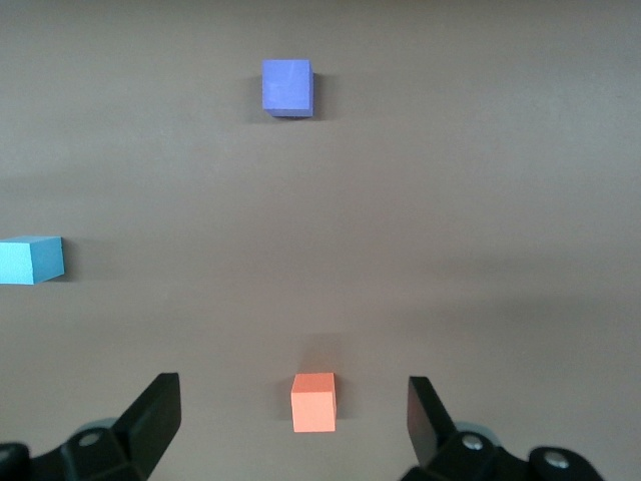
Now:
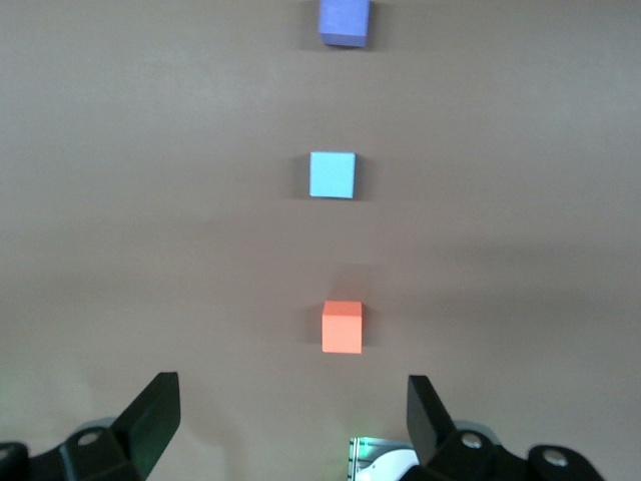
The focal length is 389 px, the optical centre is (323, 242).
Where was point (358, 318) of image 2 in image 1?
[330, 392]
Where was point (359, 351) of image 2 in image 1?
[333, 428]
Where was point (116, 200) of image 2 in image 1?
[70, 284]
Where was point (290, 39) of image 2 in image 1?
[239, 114]
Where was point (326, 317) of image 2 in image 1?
[295, 395]
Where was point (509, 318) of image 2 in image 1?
[490, 379]
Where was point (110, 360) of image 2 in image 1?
hidden
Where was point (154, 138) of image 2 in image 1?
[107, 219]
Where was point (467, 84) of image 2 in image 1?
[419, 146]
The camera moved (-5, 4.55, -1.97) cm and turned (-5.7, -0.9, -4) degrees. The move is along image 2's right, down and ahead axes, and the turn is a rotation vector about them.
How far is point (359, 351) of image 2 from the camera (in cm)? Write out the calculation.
Match in image 1: (333, 428)
Lens distortion: small
Without the rotation = (333, 428) rotated by (5.7, 0.9, 4) degrees = (327, 383)
Shift in x = 327 - 359 = -32 px
Pixels from centre = 327 - 323 = 4 px
Depth = (focal length * move right - pixels from centre * move ahead) / shift = (389 * (-5) - 4 * (-1.97)) / (-32) = (-1945 - (-7.88)) / (-32) = -1937.12 / (-32) = 60.5 cm
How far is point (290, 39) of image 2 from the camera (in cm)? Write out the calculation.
Match in image 1: (239, 114)
Lens distortion: small
Without the rotation = (239, 114) rotated by (5.7, 0.9, 4) degrees = (253, 64)
Shift in x = 253 - 290 = -37 px
Pixels from centre = 253 - 323 = -70 px
Depth = (focal length * move right - pixels from centre * move ahead) / shift = (389 * (-5) - (-70) * (-1.97)) / (-37) = (-1945 - 137.9) / (-37) = -2082.9 / (-37) = 56.3 cm
